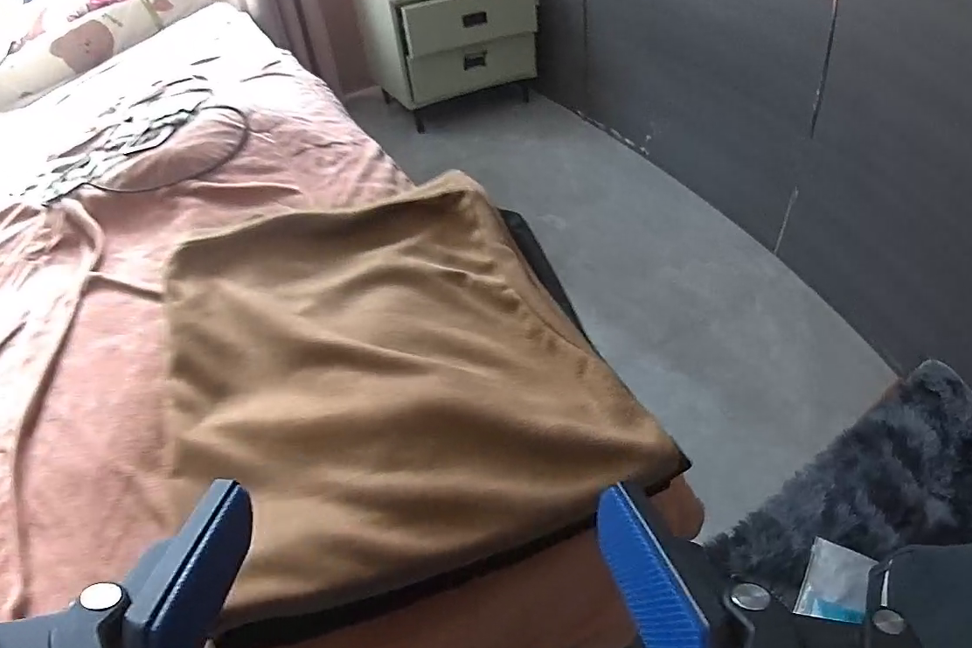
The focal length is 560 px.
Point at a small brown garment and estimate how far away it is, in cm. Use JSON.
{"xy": [410, 413], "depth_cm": 34.0}
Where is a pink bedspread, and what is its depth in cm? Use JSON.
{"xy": [17, 326], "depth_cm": 55.5}
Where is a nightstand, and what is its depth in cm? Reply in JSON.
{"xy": [454, 38], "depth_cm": 146.0}
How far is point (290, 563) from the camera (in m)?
0.284
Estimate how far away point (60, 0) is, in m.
1.388
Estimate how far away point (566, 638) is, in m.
0.322
